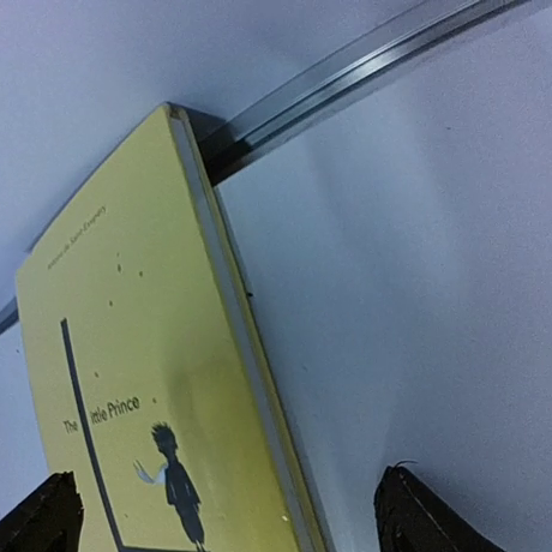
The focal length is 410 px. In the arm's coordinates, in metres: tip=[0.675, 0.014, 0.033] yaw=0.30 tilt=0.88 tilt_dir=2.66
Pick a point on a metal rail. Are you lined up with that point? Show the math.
Metal rail: pixel (359, 72)
Going straight down, the gripper lands at: (265, 481)
Error right in the picture ≈ 0.028 m
Error up in the picture ≈ 0.123 m
Picture right, in the arm's axes = (cos(yaw), sin(yaw)) = (cos(0.30), sin(0.30)) = (0.955, 0.296)
Picture up, in the arm's axes = (-sin(yaw), cos(yaw)) = (-0.296, 0.955)
Move = error right × picture right + error up × picture up = 0.028 × (0.955, 0.296) + 0.123 × (-0.296, 0.955) = (-0.010, 0.126) m
Target = tip + move = (0.675, 0.014) + (-0.010, 0.126) = (0.665, 0.140) m
Length of the move = √((-0.010)² + 0.126²) = 0.126 m
Lined up (within 0.02 m)? 0.126 ≥ 0.02, so no
